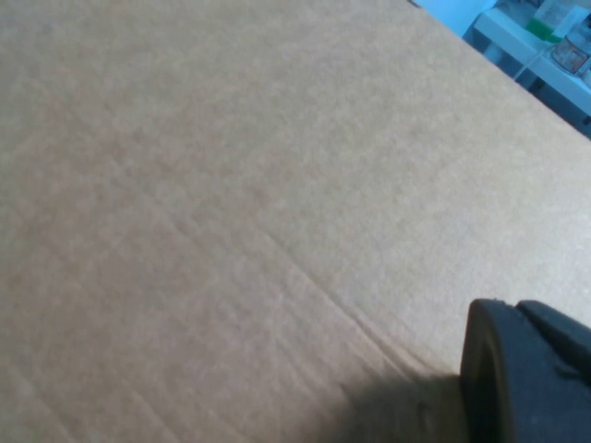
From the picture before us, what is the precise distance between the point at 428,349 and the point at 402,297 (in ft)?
0.055

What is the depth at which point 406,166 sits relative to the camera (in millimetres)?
204

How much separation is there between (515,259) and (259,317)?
10.1 centimetres

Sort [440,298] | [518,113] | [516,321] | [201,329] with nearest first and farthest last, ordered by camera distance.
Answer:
[516,321]
[201,329]
[440,298]
[518,113]

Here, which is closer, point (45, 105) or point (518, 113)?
point (45, 105)

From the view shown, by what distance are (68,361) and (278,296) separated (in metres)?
0.054

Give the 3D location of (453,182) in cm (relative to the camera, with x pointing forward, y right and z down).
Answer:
(20.8, 6.1, -1.7)

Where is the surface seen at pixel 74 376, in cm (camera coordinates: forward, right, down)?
(11.9, -4.6, 3.1)

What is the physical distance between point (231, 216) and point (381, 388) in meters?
0.062

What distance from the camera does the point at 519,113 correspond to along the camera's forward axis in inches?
10.00

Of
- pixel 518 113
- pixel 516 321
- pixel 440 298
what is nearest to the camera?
pixel 516 321

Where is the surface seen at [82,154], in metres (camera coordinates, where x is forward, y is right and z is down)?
(0.153, -0.056, -0.020)

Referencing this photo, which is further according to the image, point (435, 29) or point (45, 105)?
point (435, 29)

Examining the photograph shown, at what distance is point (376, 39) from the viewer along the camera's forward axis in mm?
247

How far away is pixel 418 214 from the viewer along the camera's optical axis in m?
0.191

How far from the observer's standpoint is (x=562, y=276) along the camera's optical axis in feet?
0.654

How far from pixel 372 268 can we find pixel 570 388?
89mm

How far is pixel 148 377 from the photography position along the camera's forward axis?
0.410 ft

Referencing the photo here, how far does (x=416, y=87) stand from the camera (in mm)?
236

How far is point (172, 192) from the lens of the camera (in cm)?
15.7

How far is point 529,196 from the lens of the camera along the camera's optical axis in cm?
22.0

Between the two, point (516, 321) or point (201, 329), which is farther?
point (201, 329)

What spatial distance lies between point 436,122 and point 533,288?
0.076 m
